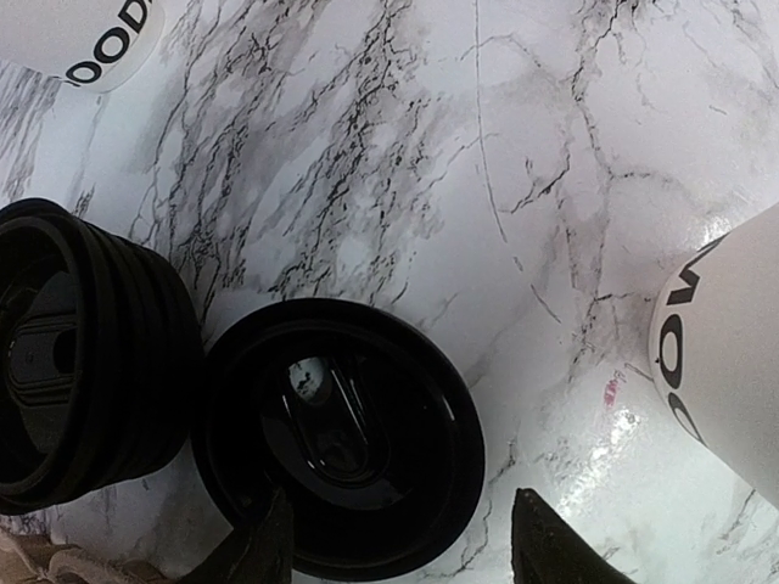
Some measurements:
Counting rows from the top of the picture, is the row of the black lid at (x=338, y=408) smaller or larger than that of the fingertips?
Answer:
smaller
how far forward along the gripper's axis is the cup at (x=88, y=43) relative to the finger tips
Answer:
10.0 centimetres
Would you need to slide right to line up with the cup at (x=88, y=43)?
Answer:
no
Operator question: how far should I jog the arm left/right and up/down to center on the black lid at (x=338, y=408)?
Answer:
1.9 centimetres to the left and 0.5 centimetres up
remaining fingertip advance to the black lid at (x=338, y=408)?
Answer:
3.6 centimetres
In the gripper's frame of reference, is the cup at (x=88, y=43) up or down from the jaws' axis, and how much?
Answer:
14.2 centimetres up
